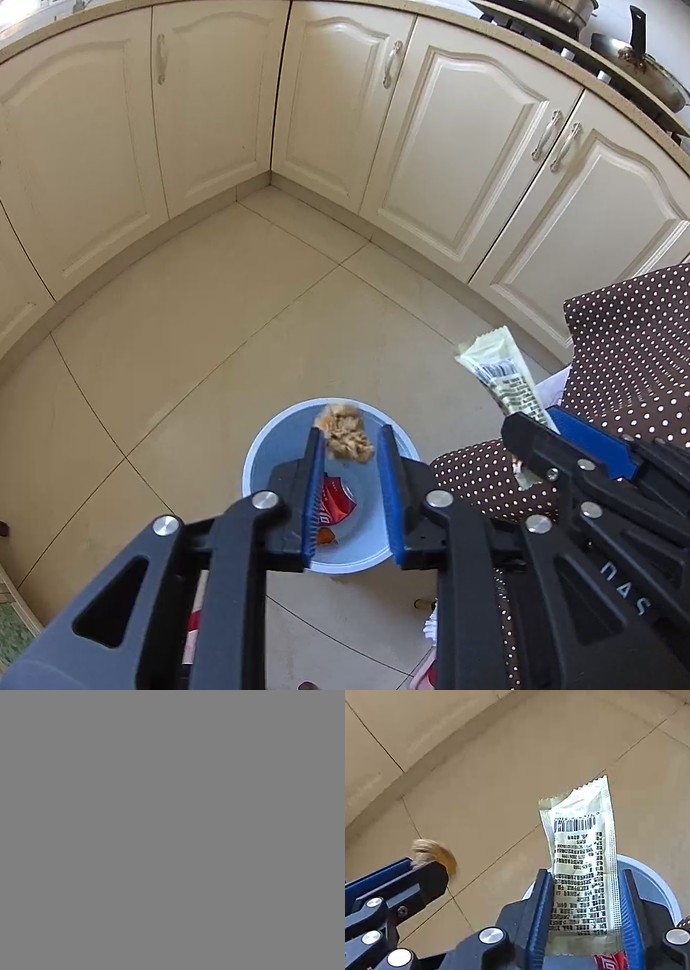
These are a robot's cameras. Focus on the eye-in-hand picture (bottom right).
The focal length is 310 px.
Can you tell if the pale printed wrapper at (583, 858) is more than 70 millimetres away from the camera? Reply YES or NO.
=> YES
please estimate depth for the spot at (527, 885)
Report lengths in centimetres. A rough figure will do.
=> Around 75 centimetres
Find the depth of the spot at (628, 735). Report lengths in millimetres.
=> Around 855 millimetres
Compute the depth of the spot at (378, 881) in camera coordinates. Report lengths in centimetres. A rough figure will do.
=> Around 15 centimetres
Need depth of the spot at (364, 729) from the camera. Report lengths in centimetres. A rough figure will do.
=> Around 84 centimetres
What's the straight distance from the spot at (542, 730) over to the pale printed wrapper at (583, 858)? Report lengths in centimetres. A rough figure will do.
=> Around 93 centimetres
